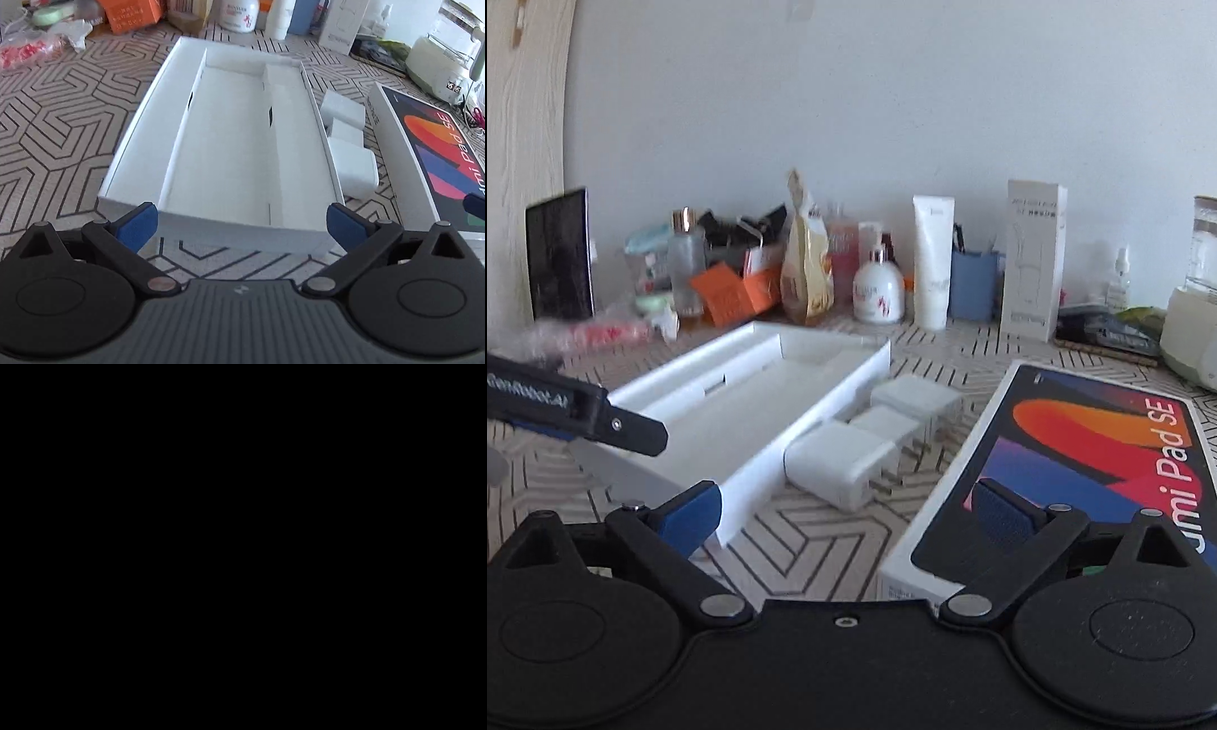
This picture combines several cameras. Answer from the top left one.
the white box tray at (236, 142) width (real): 175mm
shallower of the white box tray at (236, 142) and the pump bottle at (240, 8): the white box tray
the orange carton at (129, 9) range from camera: 378mm
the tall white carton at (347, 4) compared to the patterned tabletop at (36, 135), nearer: the patterned tabletop
